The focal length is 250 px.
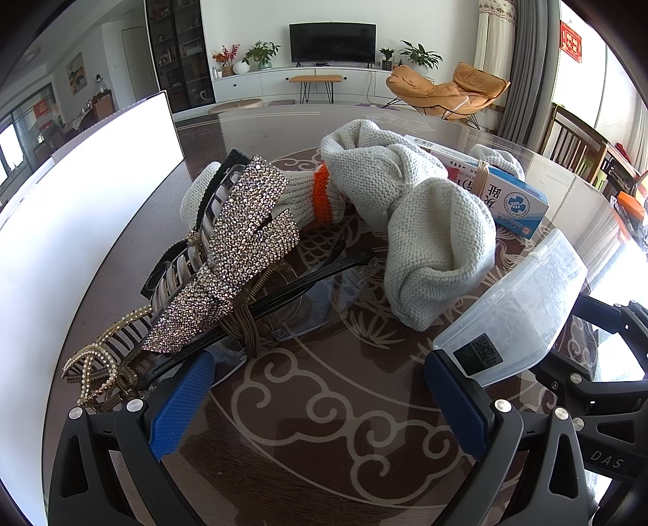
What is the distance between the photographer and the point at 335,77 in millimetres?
1779

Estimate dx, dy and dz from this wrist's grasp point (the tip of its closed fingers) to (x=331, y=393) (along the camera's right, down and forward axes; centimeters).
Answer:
(0.6, 1.8, -2.4)

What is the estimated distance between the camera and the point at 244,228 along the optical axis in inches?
3.23

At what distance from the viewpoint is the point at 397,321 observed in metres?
0.127

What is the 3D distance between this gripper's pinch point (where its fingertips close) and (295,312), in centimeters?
2.1

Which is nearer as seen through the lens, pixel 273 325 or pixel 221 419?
pixel 221 419

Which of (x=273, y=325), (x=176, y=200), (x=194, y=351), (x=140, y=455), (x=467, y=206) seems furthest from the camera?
(x=176, y=200)

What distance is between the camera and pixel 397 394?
0.104 m

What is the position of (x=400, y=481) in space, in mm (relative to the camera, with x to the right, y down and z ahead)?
(36, 89, 78)

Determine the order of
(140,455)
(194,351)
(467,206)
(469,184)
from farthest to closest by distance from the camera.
(469,184), (194,351), (467,206), (140,455)

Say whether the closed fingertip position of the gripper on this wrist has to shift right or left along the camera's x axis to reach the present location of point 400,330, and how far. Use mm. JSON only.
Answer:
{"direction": "right", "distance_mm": 43}

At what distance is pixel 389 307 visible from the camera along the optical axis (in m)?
0.132

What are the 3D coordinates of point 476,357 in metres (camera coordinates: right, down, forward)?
(0.063, 0.031, 0.082)

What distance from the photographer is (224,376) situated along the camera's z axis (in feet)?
0.362

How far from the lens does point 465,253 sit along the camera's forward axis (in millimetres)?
74

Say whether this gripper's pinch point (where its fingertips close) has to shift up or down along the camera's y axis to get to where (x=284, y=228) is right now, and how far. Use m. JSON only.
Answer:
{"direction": "up", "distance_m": 0.054}

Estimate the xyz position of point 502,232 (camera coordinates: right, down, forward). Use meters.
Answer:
(0.157, -0.041, 0.168)

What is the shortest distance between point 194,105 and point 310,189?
3297 mm

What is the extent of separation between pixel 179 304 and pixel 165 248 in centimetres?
11.5

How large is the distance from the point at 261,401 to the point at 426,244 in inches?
3.86

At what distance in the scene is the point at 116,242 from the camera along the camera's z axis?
178mm

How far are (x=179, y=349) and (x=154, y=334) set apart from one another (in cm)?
1.4

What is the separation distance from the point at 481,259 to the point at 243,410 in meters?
0.117

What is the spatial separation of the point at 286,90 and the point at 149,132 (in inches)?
101.57

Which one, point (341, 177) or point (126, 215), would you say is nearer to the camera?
point (341, 177)

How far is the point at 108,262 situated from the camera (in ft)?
0.533
